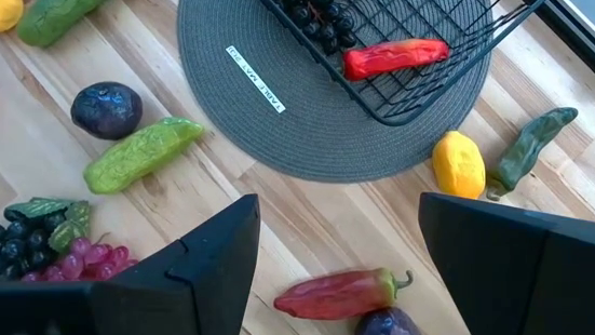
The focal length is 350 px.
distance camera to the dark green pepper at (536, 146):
375 mm
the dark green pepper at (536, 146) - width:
30 mm
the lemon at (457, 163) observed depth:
354 mm
